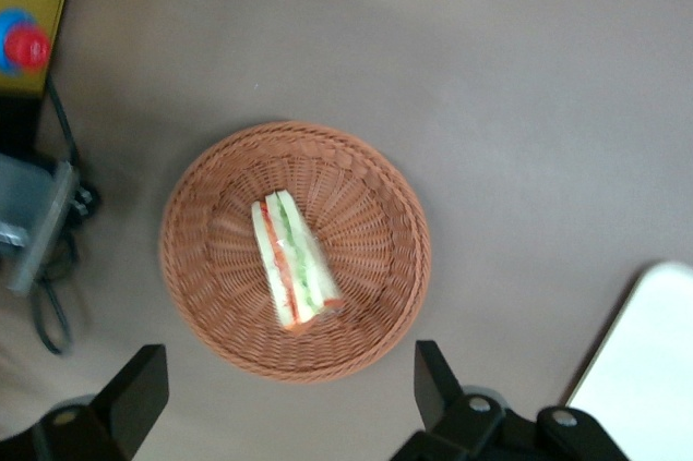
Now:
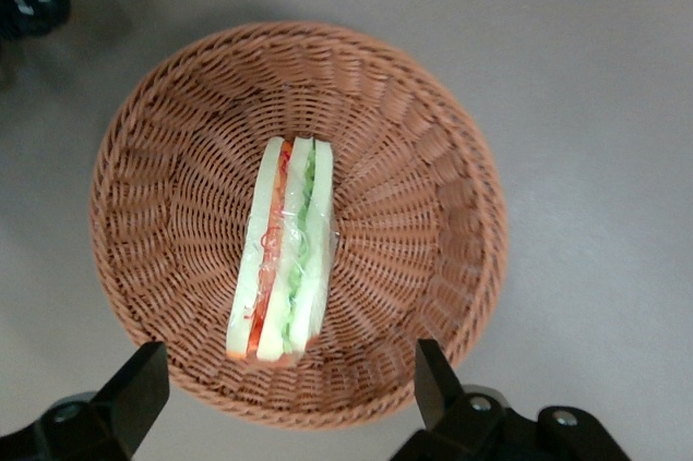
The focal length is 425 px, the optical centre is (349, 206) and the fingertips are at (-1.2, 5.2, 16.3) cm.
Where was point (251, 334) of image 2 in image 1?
[292, 313]
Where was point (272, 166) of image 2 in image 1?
[260, 220]
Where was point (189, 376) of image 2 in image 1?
[263, 366]
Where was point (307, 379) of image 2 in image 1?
[352, 336]
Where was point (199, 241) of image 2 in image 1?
[244, 288]
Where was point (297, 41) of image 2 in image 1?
[236, 145]
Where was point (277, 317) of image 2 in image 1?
[302, 297]
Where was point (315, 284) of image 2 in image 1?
[313, 270]
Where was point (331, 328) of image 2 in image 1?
[351, 297]
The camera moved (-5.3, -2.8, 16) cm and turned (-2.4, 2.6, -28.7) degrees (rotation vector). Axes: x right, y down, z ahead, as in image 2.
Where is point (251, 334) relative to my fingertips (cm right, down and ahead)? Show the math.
Match in image 1: (292, 313)
Lens distortion: small
Without the rotation = (292, 313) rotated by (2.4, -2.6, 28.7) degrees = (233, 251)
Shift in y = 251 - 334 = -83 px
Pixels from centre = 251 - 206 = 45 px
Depth = (focal length * move down - pixels from centre * move ahead) / shift = (425 * (-2.8) - 45 * 16) / (-83) = (-1190 - 720) / (-83) = -1910 / (-83) = 23.0 cm
Right of the camera = (x - centre x) * depth / focal length = (251 - 349) * 23.0 / 425 = -5.3 cm
Down from the camera = (y - centre y) * depth / focal length = (334 - 206) * 23.0 / 425 = 6.9 cm
Offset = (right, down, depth) - fingertips = (-5.3, 6.9, 23.0) - (-1.2, 5.2, 16.3) = (-4.1, 1.7, 6.7) cm
Would the fingertips close on that exact spot? no
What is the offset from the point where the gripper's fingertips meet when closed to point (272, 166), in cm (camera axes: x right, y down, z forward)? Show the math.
Match in image 1: (260, 220)
Lens distortion: small
Without the rotation = (260, 220) rotated by (2.4, -2.6, 28.7) degrees = (249, 153)
Shift in x = 249 - 272 = -23 px
Pixels from centre = 249 - 349 = -100 px
Depth = (focal length * move right - pixels from centre * move ahead) / shift = (425 * (-5.3) - (-100) * 16) / (-23) = (-2252.5 - (-1600)) / (-23) = -652.5 / (-23) = 28.4 cm
Right of the camera = (x - centre x) * depth / focal length = (272 - 349) * 28.4 / 425 = -5.1 cm
Down from the camera = (y - centre y) * depth / focal length = (166 - 206) * 28.4 / 425 = -2.7 cm
Offset = (right, down, depth) - fingertips = (-5.1, -2.7, 28.4) - (-1.2, 5.2, 16.3) = (-3.9, -7.9, 12.1) cm
Would the fingertips close on that exact spot? no
